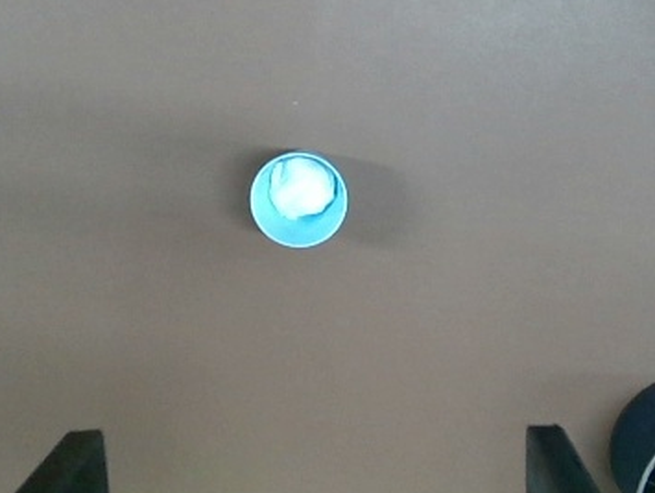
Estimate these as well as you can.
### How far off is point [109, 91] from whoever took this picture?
~63.9 cm.

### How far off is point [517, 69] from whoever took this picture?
~61.1 cm.

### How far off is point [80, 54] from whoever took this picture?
~63.1 cm.

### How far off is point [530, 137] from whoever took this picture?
~62.8 cm.

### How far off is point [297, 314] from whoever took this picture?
~69.1 cm.

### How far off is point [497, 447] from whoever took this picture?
~72.0 cm.

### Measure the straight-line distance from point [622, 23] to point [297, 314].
~39.7 cm.

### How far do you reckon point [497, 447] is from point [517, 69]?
~37.1 cm.

